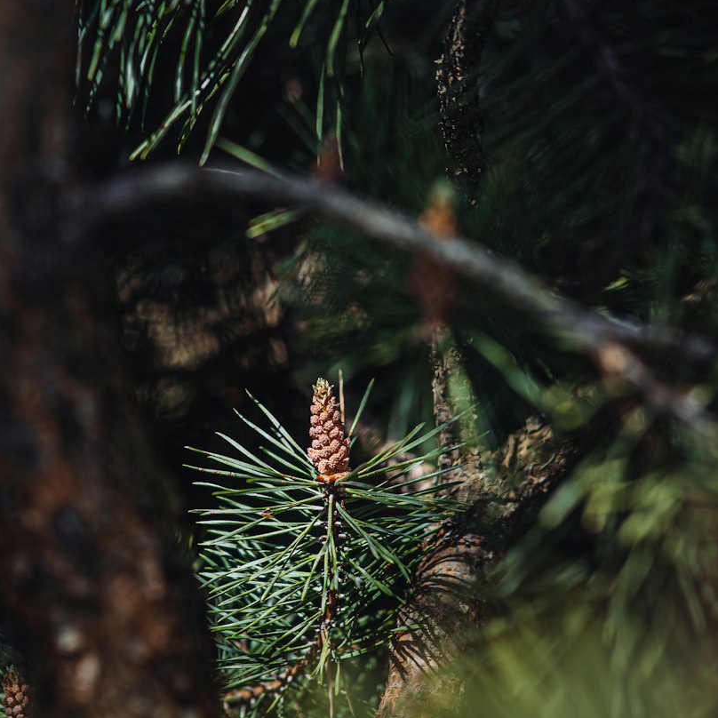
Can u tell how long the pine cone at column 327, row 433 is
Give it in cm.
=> About 3.9 centimeters.
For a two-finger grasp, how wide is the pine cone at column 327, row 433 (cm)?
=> I'd say 1.4 centimeters.
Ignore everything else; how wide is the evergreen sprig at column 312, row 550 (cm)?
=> Close to 10.9 centimeters.
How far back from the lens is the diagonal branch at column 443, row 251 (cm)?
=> Around 32.2 centimeters.
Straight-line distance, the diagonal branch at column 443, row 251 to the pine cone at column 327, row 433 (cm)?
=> 11.8 centimeters
